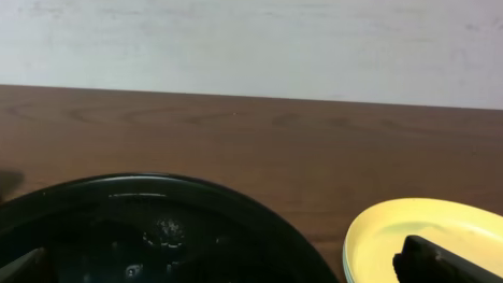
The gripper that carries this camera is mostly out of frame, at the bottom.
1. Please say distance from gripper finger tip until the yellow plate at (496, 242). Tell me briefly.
Approximately 0.331 meters.
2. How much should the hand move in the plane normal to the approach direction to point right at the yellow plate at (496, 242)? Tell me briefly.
Shift 0.247 meters to the right and 0.136 meters down.
